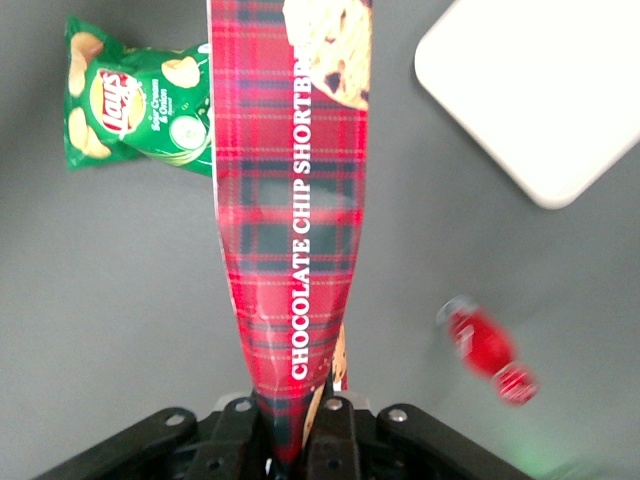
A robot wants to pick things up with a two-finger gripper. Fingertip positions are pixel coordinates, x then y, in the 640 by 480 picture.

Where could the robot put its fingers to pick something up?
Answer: [[477, 390], [529, 351]]

